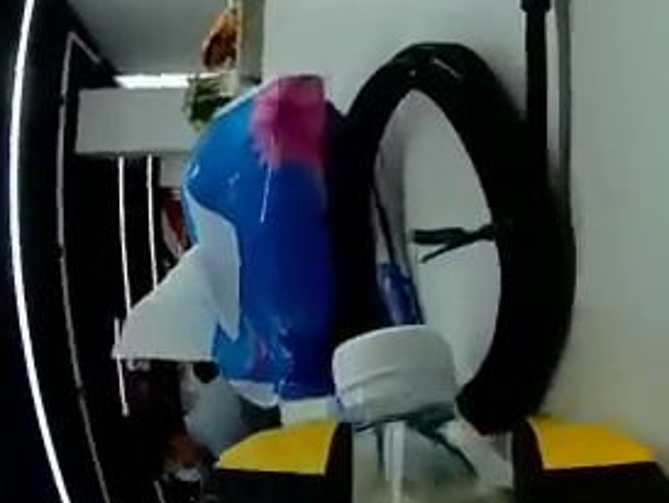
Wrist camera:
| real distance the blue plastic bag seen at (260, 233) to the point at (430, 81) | 10.2 cm |
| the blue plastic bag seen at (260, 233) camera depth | 21.3 cm |
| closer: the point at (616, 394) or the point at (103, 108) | The point at (616, 394) |
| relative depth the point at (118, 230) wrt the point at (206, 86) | 244.9 cm |
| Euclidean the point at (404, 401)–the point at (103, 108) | 619.1 cm |
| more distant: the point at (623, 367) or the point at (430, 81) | The point at (430, 81) |
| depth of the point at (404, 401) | 12.6 cm |
